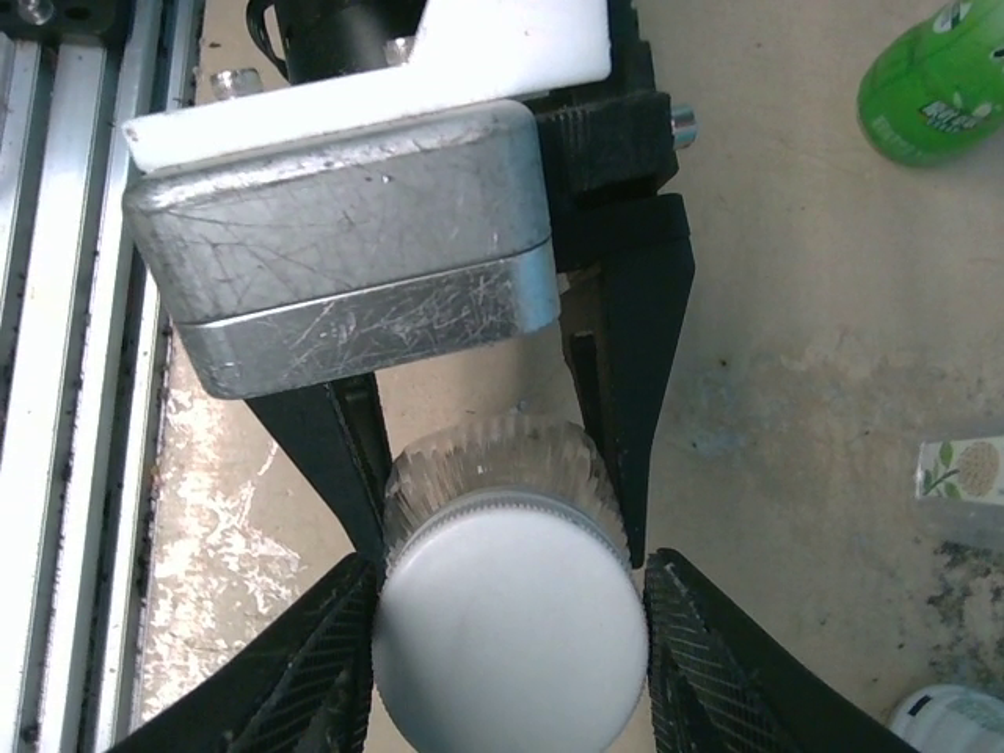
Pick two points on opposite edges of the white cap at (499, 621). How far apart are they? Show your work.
Actual size ≈ 3.7 cm
Edges: (375, 621), (643, 621)
Apparent size = 643 - 375 = 268 px
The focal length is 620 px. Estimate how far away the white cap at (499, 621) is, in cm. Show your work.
Depth = focal length · actual size / apparent size = 620 · 3.7 / 268 = 8.6 cm
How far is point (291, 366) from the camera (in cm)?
6.4
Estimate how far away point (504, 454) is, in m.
0.13
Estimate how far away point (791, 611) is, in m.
0.29
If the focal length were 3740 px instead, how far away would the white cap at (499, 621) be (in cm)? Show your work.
Depth = focal length · actual size / apparent size = 3740 · 3.7 / 268 = 51.6 cm
